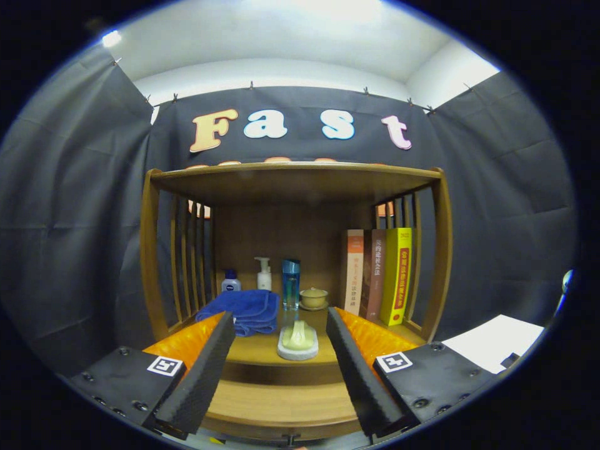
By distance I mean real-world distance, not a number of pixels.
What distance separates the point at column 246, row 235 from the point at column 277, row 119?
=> 903 mm
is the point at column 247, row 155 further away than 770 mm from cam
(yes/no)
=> Yes
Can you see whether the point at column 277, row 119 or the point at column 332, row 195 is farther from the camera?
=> The point at column 277, row 119
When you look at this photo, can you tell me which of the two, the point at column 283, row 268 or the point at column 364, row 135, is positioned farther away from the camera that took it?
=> The point at column 364, row 135
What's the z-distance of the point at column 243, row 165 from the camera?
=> 323 mm
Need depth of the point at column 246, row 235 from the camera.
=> 658 mm
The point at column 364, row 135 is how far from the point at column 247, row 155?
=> 728 mm
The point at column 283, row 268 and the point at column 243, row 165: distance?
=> 381 mm
